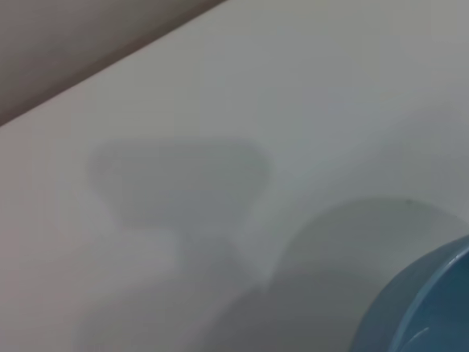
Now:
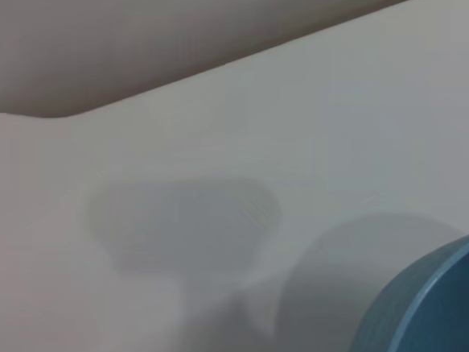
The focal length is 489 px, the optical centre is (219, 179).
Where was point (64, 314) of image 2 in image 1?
[5, 334]
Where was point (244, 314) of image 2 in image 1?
[175, 302]
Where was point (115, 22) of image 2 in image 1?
[3, 36]
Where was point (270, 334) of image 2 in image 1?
[201, 316]
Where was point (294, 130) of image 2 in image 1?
[203, 113]
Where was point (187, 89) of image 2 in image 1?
[92, 89]
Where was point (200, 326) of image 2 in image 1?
[135, 321]
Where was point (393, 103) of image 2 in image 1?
[297, 67]
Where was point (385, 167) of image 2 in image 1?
[295, 134]
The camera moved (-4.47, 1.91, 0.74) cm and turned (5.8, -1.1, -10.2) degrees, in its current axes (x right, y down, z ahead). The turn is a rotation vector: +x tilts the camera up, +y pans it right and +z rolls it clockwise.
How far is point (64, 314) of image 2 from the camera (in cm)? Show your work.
Match in image 1: (5, 334)
Lens distortion: small
Corrected for the turn = (5, 334) rotated by (-5.8, 1.1, 10.2) degrees = (-20, 347)
Shift in x = -20 - 64 = -84 px
Pixels from centre = -20 - 219 = -239 px
Depth = (focal length * move right - pixels from centre * move ahead) / shift = (489 * (-4.47) - (-239) * 0.74) / (-84) = (-2185.83 - (-176.86)) / (-84) = -2008.97 / (-84) = 23.9 cm
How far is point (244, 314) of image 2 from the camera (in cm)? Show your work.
Match in image 1: (175, 302)
Lens distortion: small
Corrected for the turn = (175, 302) rotated by (-5.8, 1.1, 10.2) degrees = (157, 346)
Shift in x = 157 - 244 = -87 px
Pixels from centre = 157 - 219 = -62 px
Depth = (focal length * move right - pixels from centre * move ahead) / shift = (489 * (-4.47) - (-62) * 0.74) / (-87) = (-2185.83 - (-45.88)) / (-87) = -2139.95 / (-87) = 24.6 cm
